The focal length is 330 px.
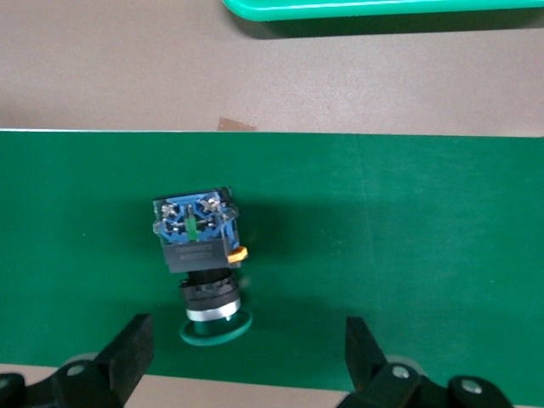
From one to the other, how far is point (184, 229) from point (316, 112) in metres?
0.139

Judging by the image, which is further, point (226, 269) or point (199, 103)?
point (199, 103)

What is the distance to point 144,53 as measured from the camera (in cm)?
24.6

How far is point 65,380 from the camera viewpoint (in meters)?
0.100

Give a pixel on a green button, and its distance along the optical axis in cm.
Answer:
(203, 255), 15.3 cm

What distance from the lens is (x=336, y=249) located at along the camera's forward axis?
7.11 inches

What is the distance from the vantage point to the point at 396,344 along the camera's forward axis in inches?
7.26

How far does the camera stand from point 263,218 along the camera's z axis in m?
0.182

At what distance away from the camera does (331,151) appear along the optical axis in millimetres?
173

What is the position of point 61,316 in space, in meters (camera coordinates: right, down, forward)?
(-0.131, 0.069, 0.201)

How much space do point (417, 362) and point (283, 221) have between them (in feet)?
0.363

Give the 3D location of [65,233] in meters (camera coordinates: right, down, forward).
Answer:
(-0.124, 0.017, 0.194)

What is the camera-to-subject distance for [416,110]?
9.19 inches

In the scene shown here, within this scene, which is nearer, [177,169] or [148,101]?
[177,169]

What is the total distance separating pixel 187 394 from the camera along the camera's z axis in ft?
0.930

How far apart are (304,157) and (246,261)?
66 mm

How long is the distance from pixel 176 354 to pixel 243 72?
0.196 meters
